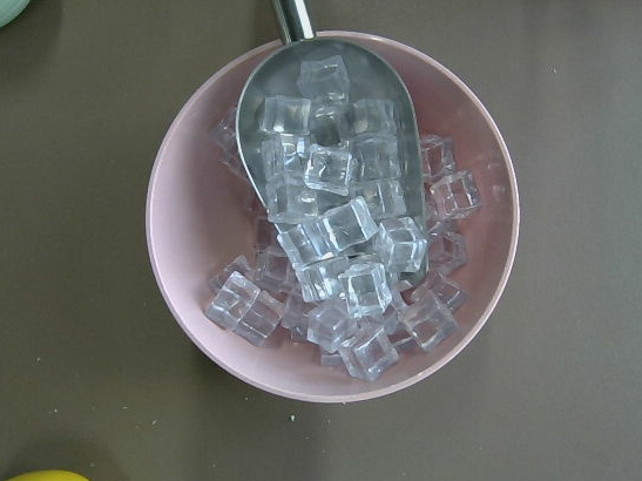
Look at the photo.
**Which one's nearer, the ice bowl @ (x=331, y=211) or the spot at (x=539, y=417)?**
The ice bowl @ (x=331, y=211) is nearer the lens.

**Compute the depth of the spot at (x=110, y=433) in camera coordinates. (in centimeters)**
About 38.7 cm.

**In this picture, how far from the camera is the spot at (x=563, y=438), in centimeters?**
35.4 cm.

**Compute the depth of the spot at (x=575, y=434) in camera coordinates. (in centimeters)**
Maybe 35.3 cm.

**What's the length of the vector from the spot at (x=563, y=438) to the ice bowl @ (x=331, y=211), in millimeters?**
I get 224 mm.

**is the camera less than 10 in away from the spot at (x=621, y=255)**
nope

